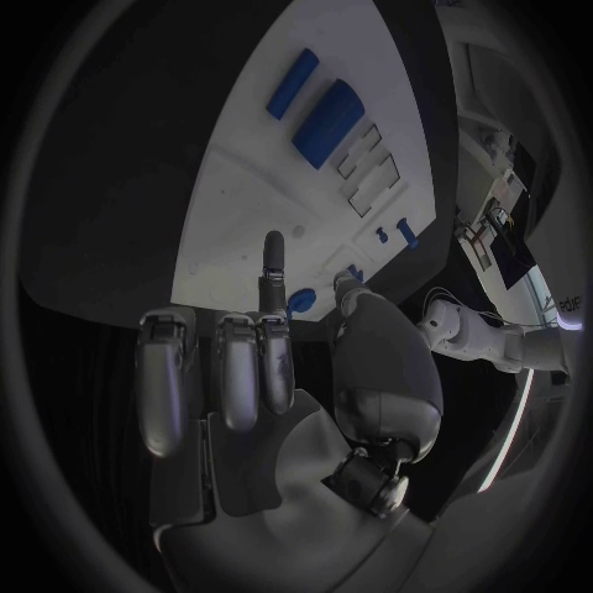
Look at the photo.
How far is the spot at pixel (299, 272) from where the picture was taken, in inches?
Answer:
11.2 inches
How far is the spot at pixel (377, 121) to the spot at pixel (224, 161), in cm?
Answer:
15.9 centimetres
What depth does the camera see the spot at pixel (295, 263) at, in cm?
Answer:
26.5 centimetres
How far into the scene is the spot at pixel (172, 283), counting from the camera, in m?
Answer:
0.213 metres
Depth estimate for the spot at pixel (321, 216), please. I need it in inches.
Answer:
8.2 inches
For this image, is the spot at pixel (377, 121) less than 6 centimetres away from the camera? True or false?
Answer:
false
